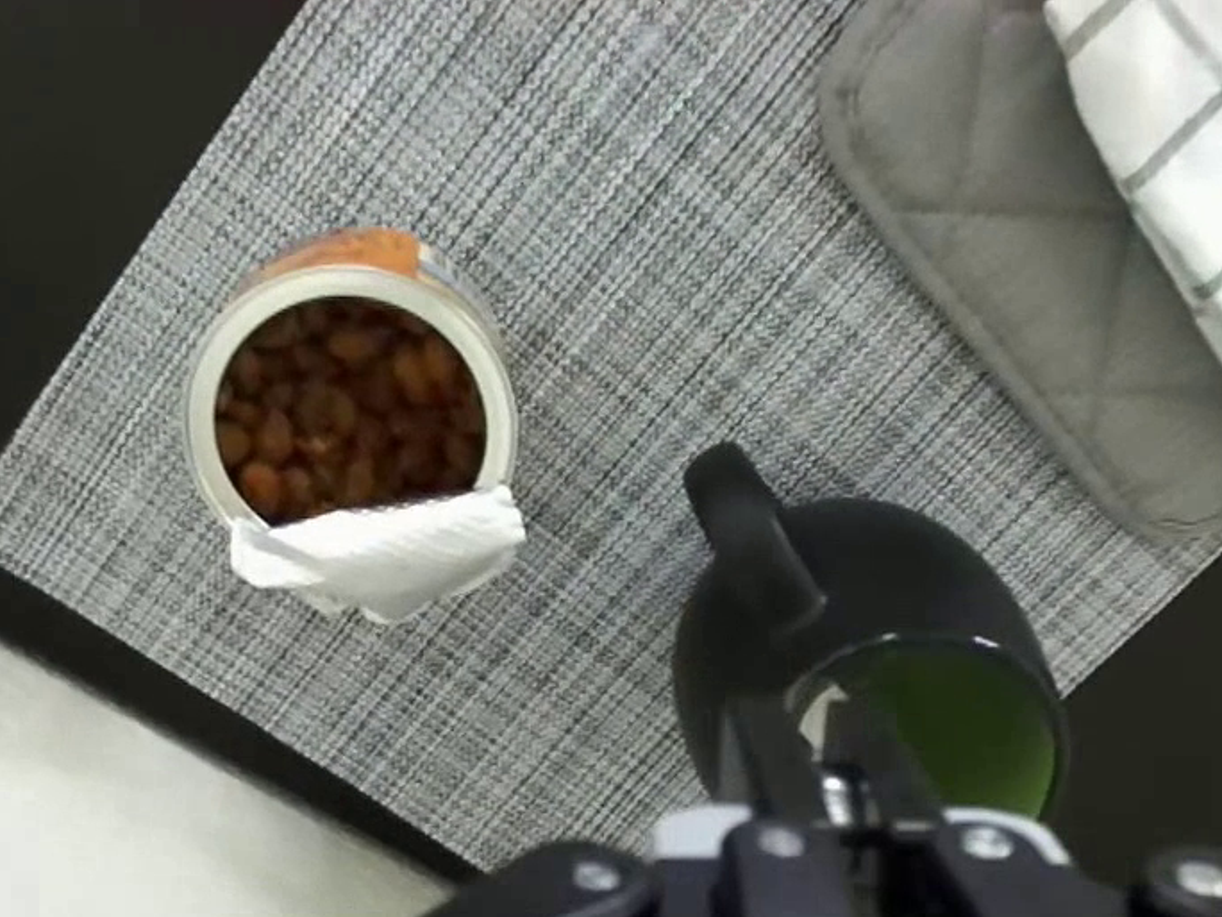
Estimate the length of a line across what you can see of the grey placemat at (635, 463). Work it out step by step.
Real span ~ 25.1 cm
Edge pixels: (401, 814), (829, 174)
Span in the image = sqrt((829 - 401)**2 + (814 - 174)**2) = 770 px
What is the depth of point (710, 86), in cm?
36.4
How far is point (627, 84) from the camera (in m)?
0.362
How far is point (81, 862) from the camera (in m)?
0.381
